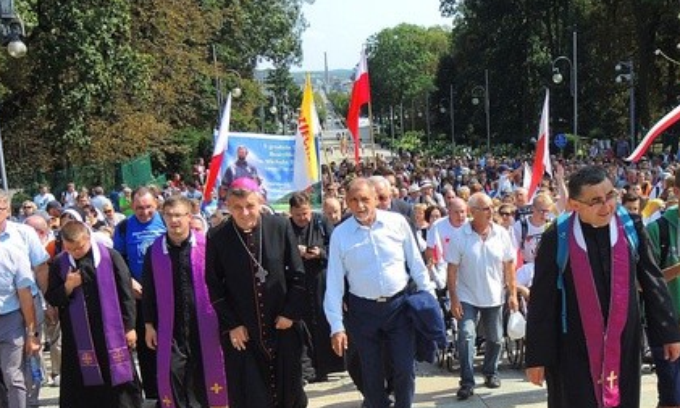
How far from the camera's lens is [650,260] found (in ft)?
14.0

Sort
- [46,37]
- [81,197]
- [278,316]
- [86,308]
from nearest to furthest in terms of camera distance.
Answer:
[278,316]
[86,308]
[81,197]
[46,37]

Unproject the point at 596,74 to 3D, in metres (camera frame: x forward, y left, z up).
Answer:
(50.73, -16.64, 8.39)

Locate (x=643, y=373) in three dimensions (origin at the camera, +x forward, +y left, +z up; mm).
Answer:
(7482, -2951, -1649)

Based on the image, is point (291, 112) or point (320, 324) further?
point (291, 112)

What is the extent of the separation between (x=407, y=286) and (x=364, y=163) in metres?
22.2

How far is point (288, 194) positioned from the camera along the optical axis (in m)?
8.35

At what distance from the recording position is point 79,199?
15.9 meters

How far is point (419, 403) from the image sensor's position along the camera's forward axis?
6.98 metres

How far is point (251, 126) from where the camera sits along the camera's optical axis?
162 ft

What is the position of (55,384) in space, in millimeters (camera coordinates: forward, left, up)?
(8985, 3131, -2004)

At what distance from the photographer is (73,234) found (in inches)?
268

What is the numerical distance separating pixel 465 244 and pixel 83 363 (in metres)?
3.51

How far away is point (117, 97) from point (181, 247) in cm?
2464

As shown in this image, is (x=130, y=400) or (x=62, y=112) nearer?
(x=130, y=400)

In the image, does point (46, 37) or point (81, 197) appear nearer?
point (81, 197)

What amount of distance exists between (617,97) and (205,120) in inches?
1052

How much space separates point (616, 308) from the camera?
4085mm

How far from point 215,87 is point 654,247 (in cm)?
3971

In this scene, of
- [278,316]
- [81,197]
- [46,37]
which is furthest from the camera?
[46,37]

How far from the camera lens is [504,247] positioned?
24.0 feet

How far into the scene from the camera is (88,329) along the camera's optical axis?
22.7 feet

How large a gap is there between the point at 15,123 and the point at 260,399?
1012 inches
